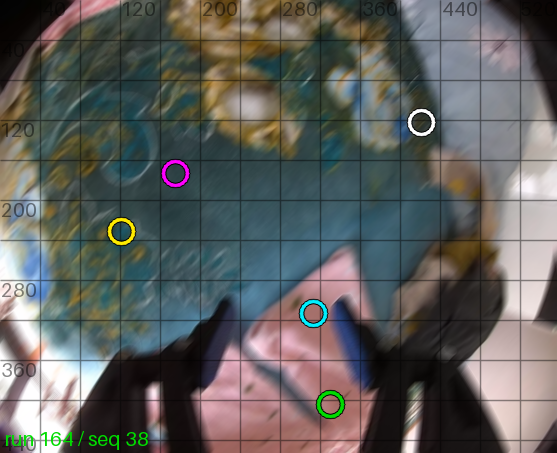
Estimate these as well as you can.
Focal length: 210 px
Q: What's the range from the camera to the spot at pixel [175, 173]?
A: 0.164 meters
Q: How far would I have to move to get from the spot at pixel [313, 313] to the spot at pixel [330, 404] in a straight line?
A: 0.217 meters
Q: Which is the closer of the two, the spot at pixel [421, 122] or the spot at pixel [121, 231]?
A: The spot at pixel [121, 231]
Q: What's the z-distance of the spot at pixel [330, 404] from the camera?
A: 0.287 meters
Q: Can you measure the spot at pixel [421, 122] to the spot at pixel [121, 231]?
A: 0.520 meters
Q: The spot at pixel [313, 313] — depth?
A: 0.233 meters
